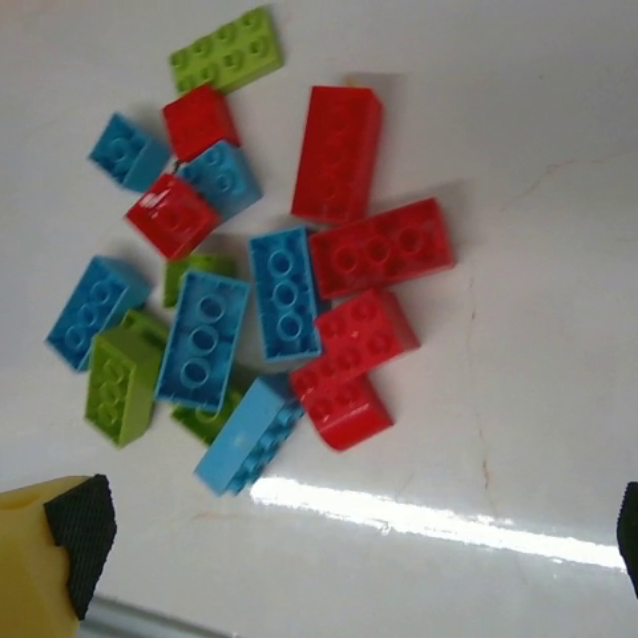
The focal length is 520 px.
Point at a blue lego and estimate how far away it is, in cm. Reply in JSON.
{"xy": [112, 289], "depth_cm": 29.8}
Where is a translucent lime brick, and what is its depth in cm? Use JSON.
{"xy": [124, 359], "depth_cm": 27.0}
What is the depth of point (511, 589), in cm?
24.8
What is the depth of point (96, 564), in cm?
9.0
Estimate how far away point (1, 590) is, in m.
0.07
